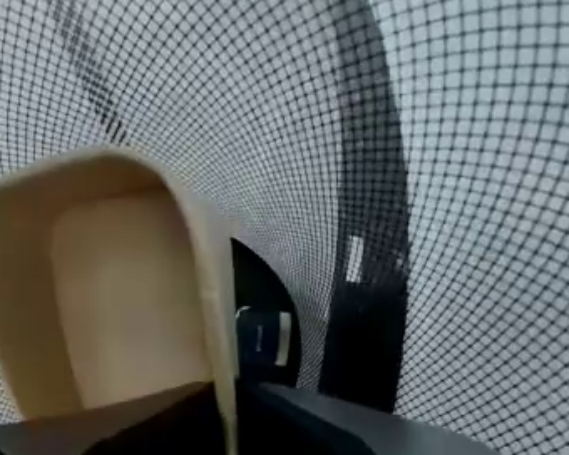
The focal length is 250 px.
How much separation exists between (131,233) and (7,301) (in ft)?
0.317

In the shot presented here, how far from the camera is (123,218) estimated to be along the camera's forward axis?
0.367 ft

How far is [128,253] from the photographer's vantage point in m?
0.111

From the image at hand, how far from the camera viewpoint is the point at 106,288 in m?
0.109

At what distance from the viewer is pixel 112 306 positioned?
0.358ft

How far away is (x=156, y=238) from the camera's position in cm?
11.4

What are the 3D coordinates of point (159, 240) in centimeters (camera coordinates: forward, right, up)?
(11.5, -6.2, -0.5)

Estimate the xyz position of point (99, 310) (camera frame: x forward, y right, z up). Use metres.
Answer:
(0.108, -0.100, -0.044)

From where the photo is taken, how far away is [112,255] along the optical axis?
110 mm

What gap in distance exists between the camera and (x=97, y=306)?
108mm

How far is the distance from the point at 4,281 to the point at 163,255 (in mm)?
107

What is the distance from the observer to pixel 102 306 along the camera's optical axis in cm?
10.9

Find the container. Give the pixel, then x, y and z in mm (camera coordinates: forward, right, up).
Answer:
[104, 296], at (109, -95, -36)
